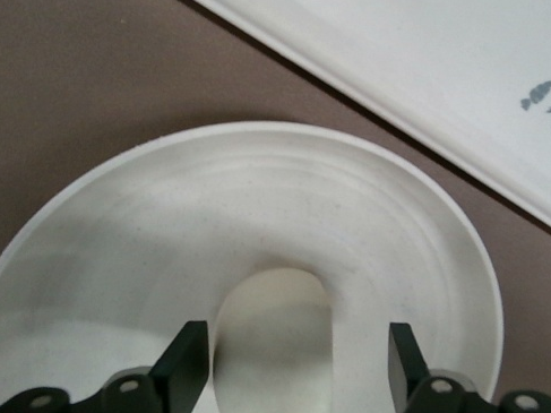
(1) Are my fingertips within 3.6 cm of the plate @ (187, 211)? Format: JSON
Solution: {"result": false}
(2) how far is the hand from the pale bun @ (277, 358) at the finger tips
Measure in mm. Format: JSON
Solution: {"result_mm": 15}
